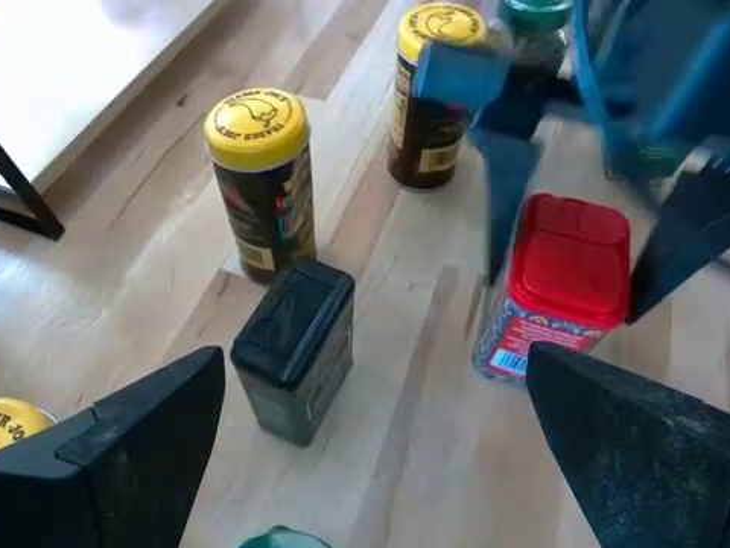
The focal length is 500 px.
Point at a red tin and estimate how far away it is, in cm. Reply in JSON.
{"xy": [557, 289], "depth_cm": 20.1}
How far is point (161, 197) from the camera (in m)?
0.354
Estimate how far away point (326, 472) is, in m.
0.246
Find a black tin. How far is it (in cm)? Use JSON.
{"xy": [295, 349], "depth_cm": 19.5}
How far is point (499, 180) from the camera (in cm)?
20.6
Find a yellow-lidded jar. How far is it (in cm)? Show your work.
Location: (260, 181)
Endpoints: (222, 195), (310, 171)
Apparent size = sqrt((310 - 222)**2 + (195 - 171)**2) = 91 px
Physical size ~ 4.6 cm
Depth = focal length * physical size / apparent size = 500 * 4.6 / 91 = 25.3 cm
